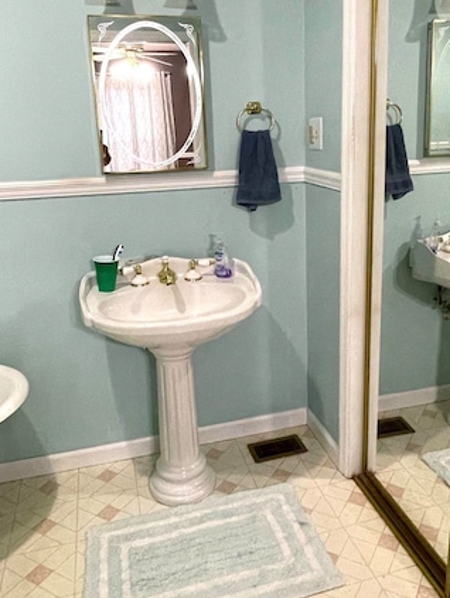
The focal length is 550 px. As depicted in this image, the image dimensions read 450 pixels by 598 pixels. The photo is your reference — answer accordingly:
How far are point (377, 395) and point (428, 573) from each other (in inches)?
23.6

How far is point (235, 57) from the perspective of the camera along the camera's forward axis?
2.05m

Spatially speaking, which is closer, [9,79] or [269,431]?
[9,79]

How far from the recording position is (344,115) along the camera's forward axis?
5.89 feet

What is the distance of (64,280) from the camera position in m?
2.15

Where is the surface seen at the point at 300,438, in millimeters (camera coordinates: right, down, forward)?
(347, 624, 2516)

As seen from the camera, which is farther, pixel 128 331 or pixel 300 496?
pixel 300 496

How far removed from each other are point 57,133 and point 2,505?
144 centimetres

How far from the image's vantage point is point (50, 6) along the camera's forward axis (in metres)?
1.86

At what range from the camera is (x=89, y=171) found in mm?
2049

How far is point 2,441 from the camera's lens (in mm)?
2292

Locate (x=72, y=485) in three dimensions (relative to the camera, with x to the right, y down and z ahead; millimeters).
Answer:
(-611, 745, 2301)

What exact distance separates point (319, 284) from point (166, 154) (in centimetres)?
81

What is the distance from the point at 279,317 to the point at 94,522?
1.08m

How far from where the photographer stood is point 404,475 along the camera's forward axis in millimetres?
2073

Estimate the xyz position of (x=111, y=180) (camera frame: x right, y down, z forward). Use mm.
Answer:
(-433, -461, 2073)

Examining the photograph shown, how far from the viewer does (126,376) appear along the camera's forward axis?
2333 millimetres

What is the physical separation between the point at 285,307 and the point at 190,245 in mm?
521

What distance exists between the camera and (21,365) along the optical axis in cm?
221

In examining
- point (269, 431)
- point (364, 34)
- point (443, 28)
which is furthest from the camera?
point (269, 431)

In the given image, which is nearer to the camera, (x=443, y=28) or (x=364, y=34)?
(x=443, y=28)

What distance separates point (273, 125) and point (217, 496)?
4.86 ft

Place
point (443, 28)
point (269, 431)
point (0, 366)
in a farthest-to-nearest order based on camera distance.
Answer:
point (269, 431) → point (0, 366) → point (443, 28)
